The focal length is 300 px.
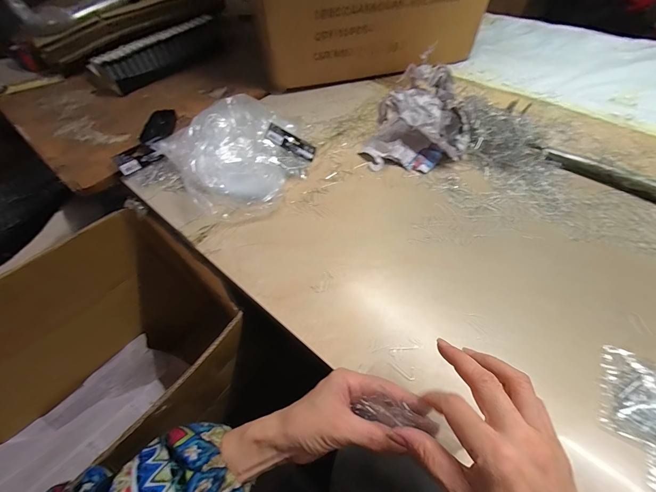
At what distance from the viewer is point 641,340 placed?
0.357 m

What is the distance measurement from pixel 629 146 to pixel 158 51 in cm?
104.3

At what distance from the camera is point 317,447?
0.256 meters

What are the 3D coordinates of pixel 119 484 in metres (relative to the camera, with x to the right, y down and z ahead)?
(-0.184, 0.210, 0.266)

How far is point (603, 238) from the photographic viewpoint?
0.440 meters

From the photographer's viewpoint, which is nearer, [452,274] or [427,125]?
[452,274]

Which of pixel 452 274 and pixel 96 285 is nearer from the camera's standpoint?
pixel 452 274

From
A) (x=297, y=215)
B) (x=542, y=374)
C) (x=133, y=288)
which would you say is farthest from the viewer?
(x=133, y=288)

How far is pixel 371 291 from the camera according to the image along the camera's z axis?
415 mm

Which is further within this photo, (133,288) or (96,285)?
(133,288)

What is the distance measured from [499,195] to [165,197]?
0.581 meters

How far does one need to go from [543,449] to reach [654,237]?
1.453 ft

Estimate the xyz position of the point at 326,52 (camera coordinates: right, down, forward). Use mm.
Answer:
(-3, -433, 679)

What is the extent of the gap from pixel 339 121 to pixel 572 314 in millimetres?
542

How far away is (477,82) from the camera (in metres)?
0.712

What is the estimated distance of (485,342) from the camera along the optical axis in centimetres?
36.2

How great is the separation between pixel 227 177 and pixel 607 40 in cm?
105.8

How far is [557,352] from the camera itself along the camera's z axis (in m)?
0.353

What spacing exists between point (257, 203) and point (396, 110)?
11.79 inches

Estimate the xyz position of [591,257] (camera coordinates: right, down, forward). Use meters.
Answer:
(0.370, 0.017, 0.424)

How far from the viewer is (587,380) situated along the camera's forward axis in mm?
333

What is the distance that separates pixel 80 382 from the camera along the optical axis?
2.323ft

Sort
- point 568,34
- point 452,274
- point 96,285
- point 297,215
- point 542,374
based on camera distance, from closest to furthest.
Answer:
point 542,374 → point 452,274 → point 297,215 → point 96,285 → point 568,34
